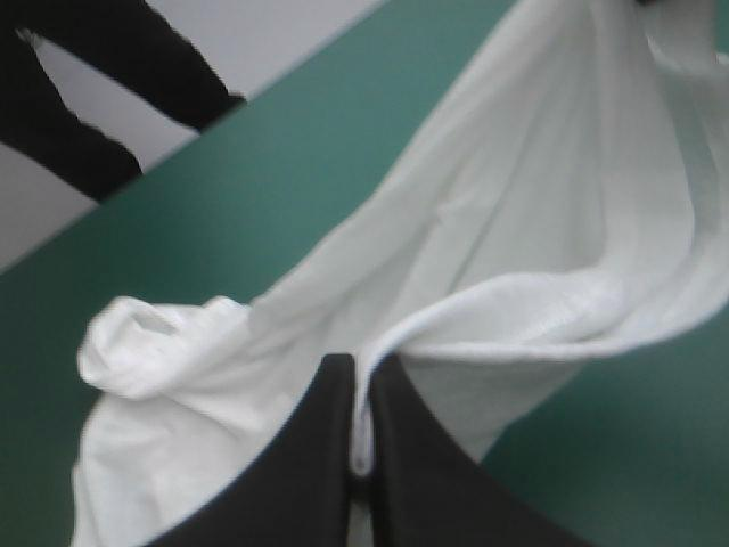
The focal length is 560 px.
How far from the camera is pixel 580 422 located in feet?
1.273

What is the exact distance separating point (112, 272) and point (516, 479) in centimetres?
40.6

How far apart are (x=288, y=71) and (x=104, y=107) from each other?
4.979 feet

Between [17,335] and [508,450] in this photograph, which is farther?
[17,335]

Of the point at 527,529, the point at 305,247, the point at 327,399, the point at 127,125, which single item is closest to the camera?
the point at 527,529

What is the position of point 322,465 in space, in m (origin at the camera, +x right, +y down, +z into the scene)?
(-0.005, 0.030, 0.076)

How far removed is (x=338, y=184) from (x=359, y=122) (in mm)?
77

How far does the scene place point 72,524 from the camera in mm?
436

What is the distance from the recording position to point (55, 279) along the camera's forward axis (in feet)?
1.845

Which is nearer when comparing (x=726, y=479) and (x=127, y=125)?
(x=726, y=479)

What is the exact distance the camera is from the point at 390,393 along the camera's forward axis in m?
0.096

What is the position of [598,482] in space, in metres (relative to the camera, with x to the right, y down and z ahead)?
(0.155, 0.154, 0.368)

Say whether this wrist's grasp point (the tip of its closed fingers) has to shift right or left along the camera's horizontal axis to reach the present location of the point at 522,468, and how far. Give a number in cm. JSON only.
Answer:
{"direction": "right", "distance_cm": 10.8}

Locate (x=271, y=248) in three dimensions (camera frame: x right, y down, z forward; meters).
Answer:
(-0.081, 0.003, 0.522)

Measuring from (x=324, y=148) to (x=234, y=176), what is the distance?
0.097 m

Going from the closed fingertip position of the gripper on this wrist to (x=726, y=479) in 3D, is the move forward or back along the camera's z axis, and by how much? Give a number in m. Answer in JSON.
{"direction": "forward", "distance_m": 0.233}

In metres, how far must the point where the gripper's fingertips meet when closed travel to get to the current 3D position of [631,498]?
0.321

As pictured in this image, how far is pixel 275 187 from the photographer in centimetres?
55.7

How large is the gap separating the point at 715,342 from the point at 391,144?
1.029 feet

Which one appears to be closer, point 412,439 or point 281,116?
point 412,439

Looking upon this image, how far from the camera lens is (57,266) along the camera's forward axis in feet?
1.874

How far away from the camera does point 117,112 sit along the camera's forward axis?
1888 mm

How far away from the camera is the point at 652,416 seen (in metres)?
0.381

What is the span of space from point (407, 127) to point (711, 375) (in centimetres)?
32.8

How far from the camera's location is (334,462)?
7.7cm

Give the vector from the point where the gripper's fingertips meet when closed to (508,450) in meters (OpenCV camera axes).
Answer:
(0.101, 0.109, 0.268)

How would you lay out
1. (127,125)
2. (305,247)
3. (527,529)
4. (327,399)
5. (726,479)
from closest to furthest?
(527,529) → (327,399) → (726,479) → (305,247) → (127,125)
